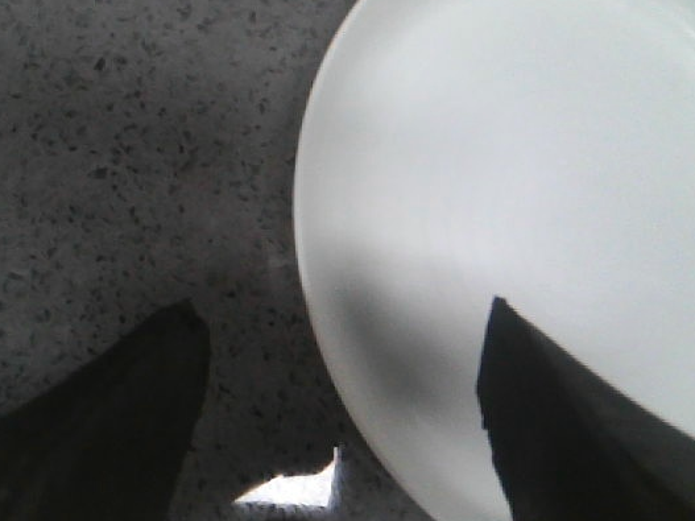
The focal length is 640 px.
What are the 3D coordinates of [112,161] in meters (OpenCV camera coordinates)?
(-0.060, -0.025, 0.163)

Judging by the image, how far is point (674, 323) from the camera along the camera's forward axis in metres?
0.201

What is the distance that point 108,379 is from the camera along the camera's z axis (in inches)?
3.51

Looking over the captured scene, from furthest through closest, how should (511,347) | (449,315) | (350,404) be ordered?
(449,315) → (350,404) → (511,347)

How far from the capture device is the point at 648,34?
209 millimetres

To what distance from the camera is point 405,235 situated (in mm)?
180

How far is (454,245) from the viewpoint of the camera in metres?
0.184

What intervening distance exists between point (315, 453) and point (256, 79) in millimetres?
100

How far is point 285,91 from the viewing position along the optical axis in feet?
0.582

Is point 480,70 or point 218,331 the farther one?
point 480,70

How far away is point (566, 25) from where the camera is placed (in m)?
0.201

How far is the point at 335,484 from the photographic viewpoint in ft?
0.559

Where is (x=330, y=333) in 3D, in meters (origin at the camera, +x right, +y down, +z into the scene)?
(-0.004, 0.017, 0.158)

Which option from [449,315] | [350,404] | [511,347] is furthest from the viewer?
[449,315]

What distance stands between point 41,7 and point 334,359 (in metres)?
0.116

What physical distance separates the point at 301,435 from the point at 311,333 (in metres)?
0.026

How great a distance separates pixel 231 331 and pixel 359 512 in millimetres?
56

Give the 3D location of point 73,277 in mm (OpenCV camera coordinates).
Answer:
(-67, 4, 159)

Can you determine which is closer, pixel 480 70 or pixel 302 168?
pixel 302 168

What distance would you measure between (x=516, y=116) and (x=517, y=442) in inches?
4.71

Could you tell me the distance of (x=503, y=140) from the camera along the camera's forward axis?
0.191 m

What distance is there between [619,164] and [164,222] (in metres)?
0.138

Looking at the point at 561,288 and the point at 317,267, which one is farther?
the point at 561,288
